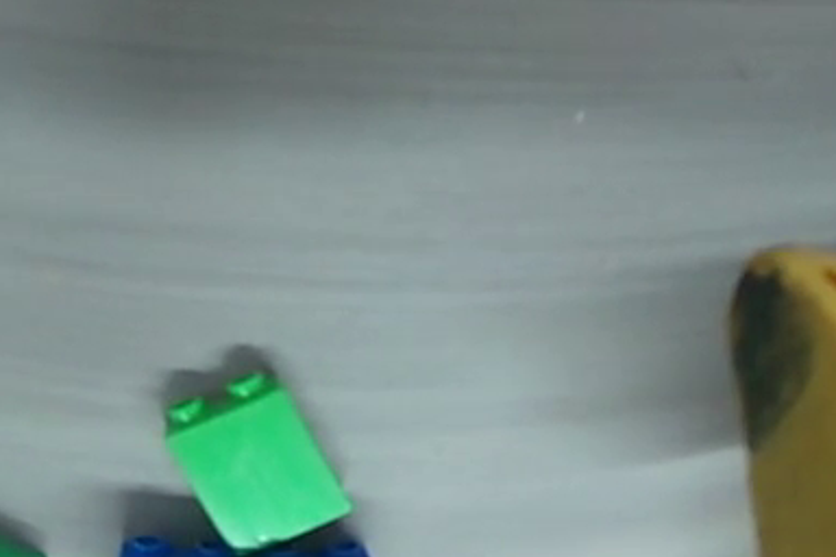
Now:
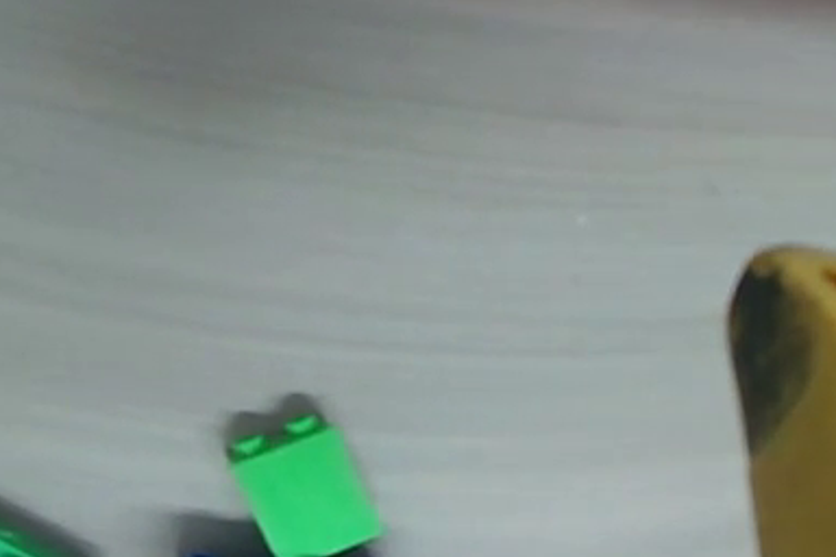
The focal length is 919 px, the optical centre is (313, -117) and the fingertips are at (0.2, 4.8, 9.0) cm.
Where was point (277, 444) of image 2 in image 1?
[219, 411]
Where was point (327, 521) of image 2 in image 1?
[281, 499]
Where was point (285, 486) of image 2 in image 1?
[230, 460]
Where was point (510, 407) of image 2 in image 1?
[497, 351]
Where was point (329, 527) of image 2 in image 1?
[284, 506]
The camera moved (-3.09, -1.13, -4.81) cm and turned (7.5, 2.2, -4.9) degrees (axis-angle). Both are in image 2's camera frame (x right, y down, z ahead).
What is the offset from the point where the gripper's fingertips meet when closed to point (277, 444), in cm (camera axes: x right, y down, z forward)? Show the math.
Match in image 1: (219, 411)
Lens distortion: too large to triangulate
Depth ≈ 21.5 cm
Right of the camera ≈ -1.0 cm
Down from the camera ≈ 15.5 cm
From the fingertips = (right, down, depth) - fingertips = (-1.0, 15.5, 21.5) - (0.2, 4.8, 9.0) = (-1.2, 10.7, 12.5) cm
Between the fingers? no
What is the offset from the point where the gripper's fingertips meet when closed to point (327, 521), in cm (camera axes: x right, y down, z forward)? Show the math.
Match in image 1: (281, 499)
Lens distortion: too large to triangulate
Depth ≈ 20.5 cm
Right of the camera ≈ 0.4 cm
Down from the camera ≈ 17.7 cm
From the fingertips = (right, down, depth) - fingertips = (0.4, 17.7, 20.5) - (0.2, 4.8, 9.0) = (0.2, 12.9, 11.5) cm
Between the fingers? no
